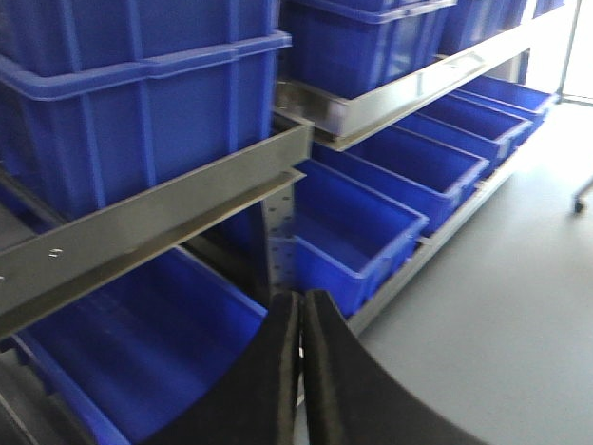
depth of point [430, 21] 0.977 meters
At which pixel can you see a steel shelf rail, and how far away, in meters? [139, 223], 0.581 meters
